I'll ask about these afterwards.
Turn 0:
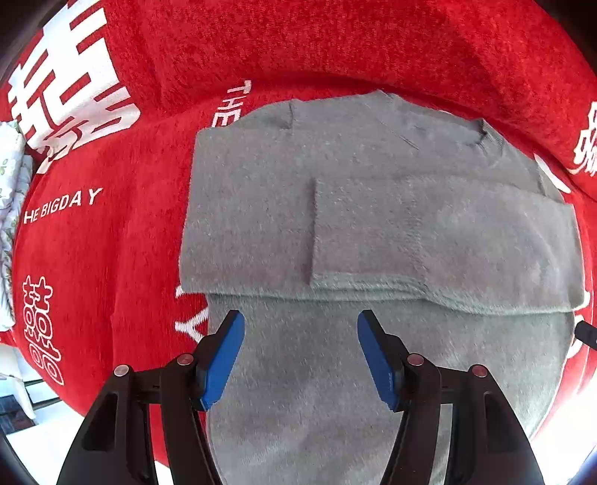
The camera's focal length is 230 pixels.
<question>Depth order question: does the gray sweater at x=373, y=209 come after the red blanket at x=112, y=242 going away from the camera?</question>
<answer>no</answer>
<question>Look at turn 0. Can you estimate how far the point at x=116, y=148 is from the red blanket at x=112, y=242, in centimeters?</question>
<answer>Looks like 15.5 cm.</answer>
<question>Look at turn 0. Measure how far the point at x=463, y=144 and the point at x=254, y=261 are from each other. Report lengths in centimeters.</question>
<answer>About 24.5 cm apart.</answer>
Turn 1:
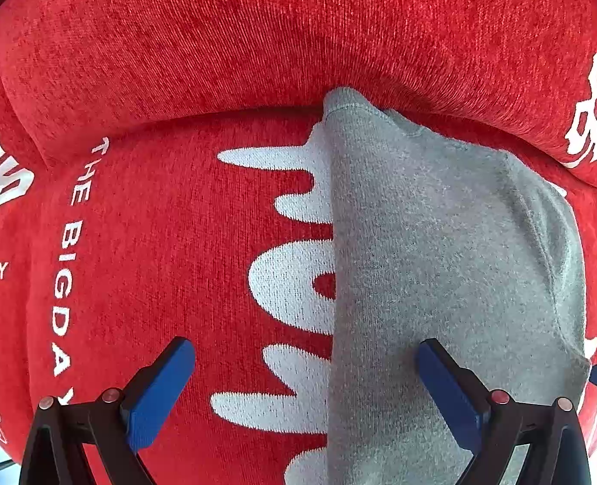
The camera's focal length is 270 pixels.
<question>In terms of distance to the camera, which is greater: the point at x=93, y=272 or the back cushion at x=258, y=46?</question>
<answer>The point at x=93, y=272 sits farther back.</answer>
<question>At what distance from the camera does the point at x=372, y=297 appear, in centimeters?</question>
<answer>12.1 cm or so.</answer>
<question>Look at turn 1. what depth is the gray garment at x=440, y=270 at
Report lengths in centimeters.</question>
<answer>I'd say 12.6 cm.</answer>
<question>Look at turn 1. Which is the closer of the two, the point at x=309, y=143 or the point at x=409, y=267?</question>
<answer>I'd say the point at x=409, y=267.</answer>
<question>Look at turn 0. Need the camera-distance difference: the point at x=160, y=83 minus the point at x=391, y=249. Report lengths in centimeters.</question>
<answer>It's 5.3 cm farther away.</answer>
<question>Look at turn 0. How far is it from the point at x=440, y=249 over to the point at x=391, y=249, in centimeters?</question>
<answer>That's roughly 4.1 cm.</answer>
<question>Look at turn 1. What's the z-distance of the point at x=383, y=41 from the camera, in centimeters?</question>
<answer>About 12.7 cm.</answer>
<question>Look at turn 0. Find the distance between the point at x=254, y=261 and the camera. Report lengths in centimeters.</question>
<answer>15.2 cm or so.</answer>
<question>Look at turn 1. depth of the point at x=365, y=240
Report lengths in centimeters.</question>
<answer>13.1 cm from the camera.</answer>
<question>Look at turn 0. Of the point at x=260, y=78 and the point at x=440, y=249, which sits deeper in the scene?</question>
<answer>It's the point at x=260, y=78.</answer>
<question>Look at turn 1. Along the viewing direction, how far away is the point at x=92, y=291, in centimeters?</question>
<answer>About 18.5 cm.</answer>
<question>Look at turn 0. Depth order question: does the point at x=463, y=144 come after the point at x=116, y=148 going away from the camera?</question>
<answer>no</answer>
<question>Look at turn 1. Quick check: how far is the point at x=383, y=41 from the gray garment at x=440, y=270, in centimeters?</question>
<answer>I'd say 14.5 cm.</answer>
